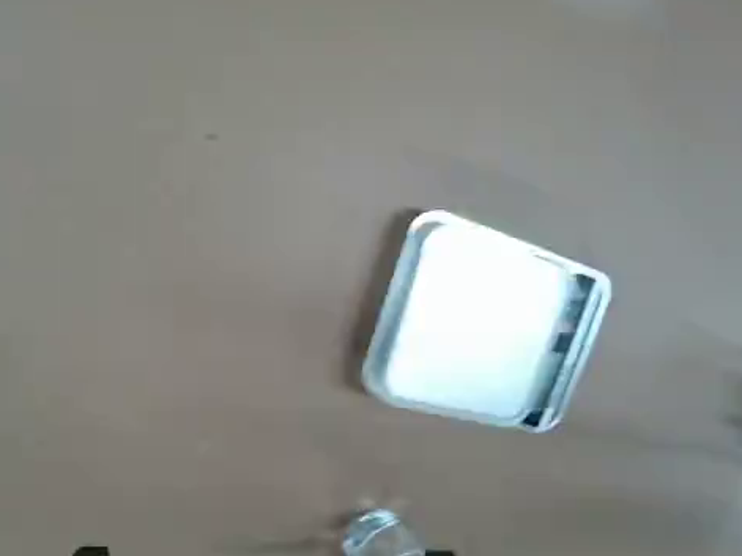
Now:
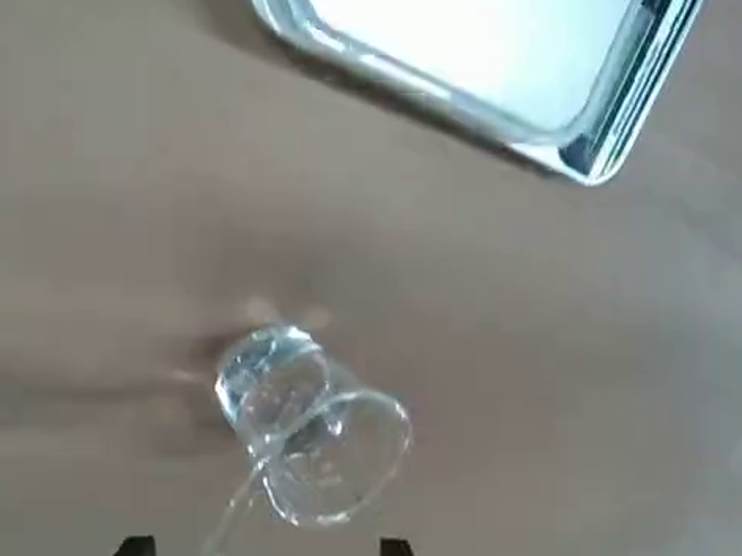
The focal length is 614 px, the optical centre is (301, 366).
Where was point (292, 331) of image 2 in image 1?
[384, 513]
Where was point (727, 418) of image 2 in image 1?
[685, 554]
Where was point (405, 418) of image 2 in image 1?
out of view
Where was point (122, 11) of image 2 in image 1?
[312, 389]
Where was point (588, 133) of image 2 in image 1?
[535, 409]
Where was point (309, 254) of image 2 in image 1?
[391, 475]
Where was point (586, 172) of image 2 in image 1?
[538, 425]
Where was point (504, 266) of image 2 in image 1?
[499, 471]
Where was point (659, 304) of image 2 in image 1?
[609, 484]
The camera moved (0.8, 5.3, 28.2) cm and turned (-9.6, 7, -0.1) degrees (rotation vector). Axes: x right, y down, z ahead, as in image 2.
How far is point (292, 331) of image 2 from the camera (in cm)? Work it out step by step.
Same point in image 1: (384, 513)
Lens distortion: small
Without the rotation = (384, 513) rotated by (9.6, -7, 0.1) degrees = (307, 407)
Parallax in y = 407 - 331 = 76 px
Pixels from centre = 407 - 366 = 41 px
Depth = (focal length * move down - pixels from centre * move ahead) / parallax = (614 * 5.3 - 41 * 28.2) / 76 = (3254.2 - 1156.2) / 76 = 2098 / 76 = 27.6 cm
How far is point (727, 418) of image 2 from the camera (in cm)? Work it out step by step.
Same point in image 1: (685, 554)
Lens distortion: small
Without the rotation = (685, 554) rotated by (9.6, -7, 0.1) degrees = (576, 438)
Parallax in x = 576 - 727 = -151 px
Pixels from centre = 576 - 301 = 275 px
Depth = (focal length * move right - pixels from centre * move ahead) / parallax = (614 * 0.8 - 275 * 28.2) / (-151) = (491.2 - 7755) / (-151) = -7263.8 / (-151) = 48.1 cm
